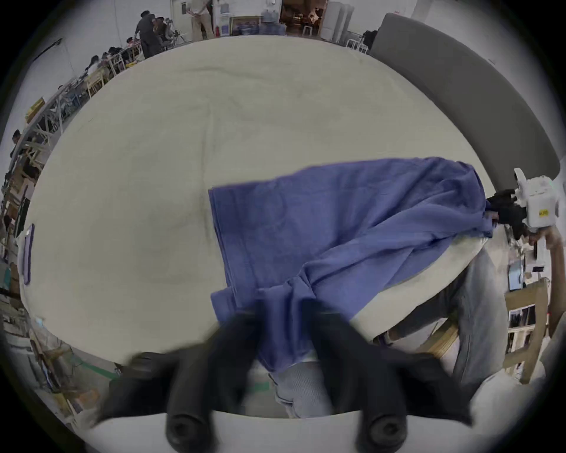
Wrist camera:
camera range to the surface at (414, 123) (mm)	284
